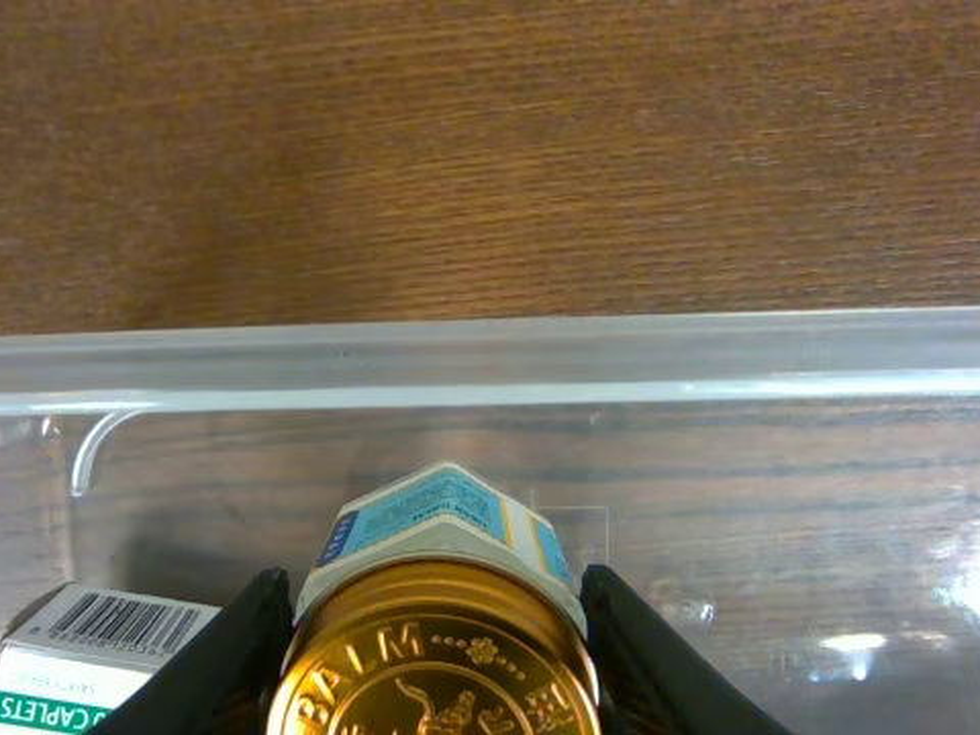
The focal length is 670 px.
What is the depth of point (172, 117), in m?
0.147
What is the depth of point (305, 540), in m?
0.154
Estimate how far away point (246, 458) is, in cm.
15.3
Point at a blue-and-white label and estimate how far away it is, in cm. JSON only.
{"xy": [444, 493], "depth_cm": 11.0}
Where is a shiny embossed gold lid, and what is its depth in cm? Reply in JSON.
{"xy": [437, 652], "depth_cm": 7.1}
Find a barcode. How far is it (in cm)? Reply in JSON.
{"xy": [117, 623], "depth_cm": 13.8}
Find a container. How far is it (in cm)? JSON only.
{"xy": [815, 468], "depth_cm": 14.8}
